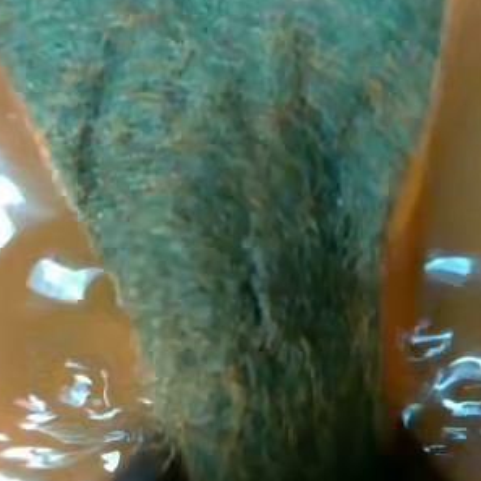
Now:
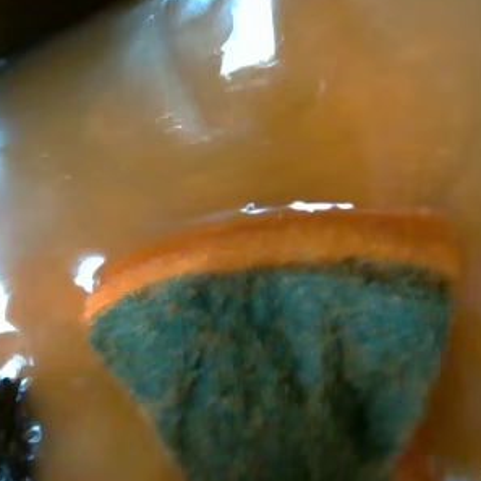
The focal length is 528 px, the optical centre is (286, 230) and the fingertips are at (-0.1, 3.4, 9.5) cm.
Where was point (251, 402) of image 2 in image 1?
[175, 110]
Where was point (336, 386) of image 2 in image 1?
[293, 113]
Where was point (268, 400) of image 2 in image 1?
[197, 112]
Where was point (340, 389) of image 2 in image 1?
[300, 120]
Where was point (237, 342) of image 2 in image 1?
[161, 31]
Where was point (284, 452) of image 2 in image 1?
[212, 174]
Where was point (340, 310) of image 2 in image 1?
out of view
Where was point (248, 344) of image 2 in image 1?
[176, 38]
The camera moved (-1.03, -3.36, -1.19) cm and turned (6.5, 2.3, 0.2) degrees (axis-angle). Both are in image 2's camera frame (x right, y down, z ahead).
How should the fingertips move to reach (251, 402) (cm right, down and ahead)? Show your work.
Match in image 1: (175, 110)
Lens distortion: small
Without the rotation = (175, 110) rotated by (-6.5, -2.3, -0.2) degrees = (155, 171)
Disparity in y = 171 - 402 = -231 px
Pixels from centre = 171 - 230 = -59 px
Depth = (focal length * move down - pixels from centre * move ahead) / disparity = (528 * (-3.36) - (-59) * (-1.19)) / (-231) = (-1774.08 - 70.21) / (-231) = -1844.29 / (-231) = 8.0 cm
Right of the camera = (x - centre x) * depth / focal length = (251 - 286) * 8.0 / 528 = -0.5 cm
Down from the camera = (y - centre y) * depth / focal length = (402 - 230) * 8.0 / 528 = 2.6 cm
From the fingertips = (right, down, depth) - fingertips = (-0.5, 2.6, 8.0) - (-0.1, 3.4, 9.5) = (-0.4, -0.8, -1.5) cm
Between the fingers? maybe
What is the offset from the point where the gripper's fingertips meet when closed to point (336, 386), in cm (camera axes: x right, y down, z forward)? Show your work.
Match in image 1: (293, 113)
Lens distortion: small
Without the rotation = (293, 113) rotated by (-6.5, -2.3, -0.2) degrees = (272, 175)
Disparity in y = 175 - 386 = -211 px
Pixels from centre = 175 - 230 = -55 px
Depth = (focal length * move down - pixels from centre * move ahead) / disparity = (528 * (-3.36) - (-55) * (-1.19)) / (-211) = (-1774.08 - 65.45) / (-211) = -1839.53 / (-211) = 8.7 cm
Right of the camera = (x - centre x) * depth / focal length = (336 - 286) * 8.7 / 528 = 0.8 cm
Down from the camera = (y - centre y) * depth / focal length = (386 - 230) * 8.7 / 528 = 2.6 cm
From the fingertips = (right, down, depth) - fingertips = (0.8, 2.6, 8.7) - (-0.1, 3.4, 9.5) = (0.9, -0.8, -0.8) cm
Between the fingers? maybe
